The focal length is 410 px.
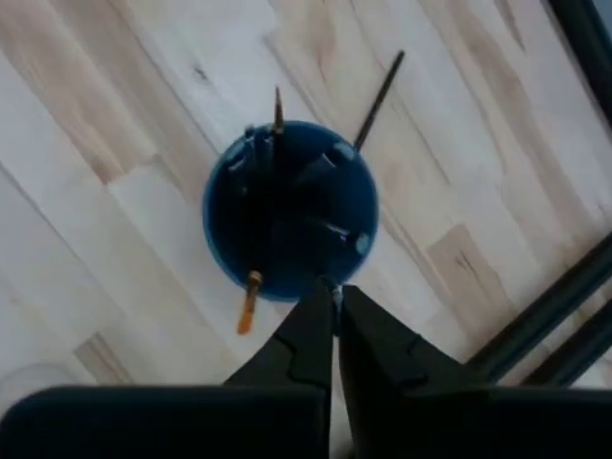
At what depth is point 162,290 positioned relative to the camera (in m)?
0.299

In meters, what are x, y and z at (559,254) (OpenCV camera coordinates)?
(0.238, 0.024, 0.394)

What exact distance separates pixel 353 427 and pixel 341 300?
2.7 cm

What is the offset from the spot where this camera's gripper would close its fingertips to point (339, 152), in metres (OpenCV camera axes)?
(0.009, -0.058, 0.101)

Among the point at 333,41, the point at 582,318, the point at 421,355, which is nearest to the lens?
the point at 421,355

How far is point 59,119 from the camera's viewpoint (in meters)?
0.276

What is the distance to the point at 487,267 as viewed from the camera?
373 millimetres

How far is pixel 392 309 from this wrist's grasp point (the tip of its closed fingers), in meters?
0.253

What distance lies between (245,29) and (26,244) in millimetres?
217

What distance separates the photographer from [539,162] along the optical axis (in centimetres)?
38.4

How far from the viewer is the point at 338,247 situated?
0.203 m

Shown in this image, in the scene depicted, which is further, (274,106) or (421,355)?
(274,106)

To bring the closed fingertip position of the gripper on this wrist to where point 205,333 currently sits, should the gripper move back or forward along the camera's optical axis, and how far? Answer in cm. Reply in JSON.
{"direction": "forward", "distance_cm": 19.9}

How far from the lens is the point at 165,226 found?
29.8cm

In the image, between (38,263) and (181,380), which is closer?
(38,263)

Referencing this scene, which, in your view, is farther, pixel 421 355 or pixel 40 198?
pixel 40 198

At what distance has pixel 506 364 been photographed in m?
0.363

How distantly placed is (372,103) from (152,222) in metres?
0.195

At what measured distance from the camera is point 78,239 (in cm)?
28.2

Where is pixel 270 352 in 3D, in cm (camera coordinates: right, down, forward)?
(-0.6, 2.0, 6.9)

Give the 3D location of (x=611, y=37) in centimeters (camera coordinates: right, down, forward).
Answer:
(28.7, -18.0, 39.5)

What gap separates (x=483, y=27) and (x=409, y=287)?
0.234 meters

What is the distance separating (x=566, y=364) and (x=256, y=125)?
34.6 cm

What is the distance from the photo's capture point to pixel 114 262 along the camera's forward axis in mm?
290

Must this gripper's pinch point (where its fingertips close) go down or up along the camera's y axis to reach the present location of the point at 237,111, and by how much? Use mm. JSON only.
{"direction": "up", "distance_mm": 107}

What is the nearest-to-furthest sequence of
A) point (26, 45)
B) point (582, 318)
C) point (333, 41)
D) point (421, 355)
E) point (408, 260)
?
1. point (421, 355)
2. point (26, 45)
3. point (333, 41)
4. point (408, 260)
5. point (582, 318)

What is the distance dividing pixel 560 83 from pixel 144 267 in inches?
15.60
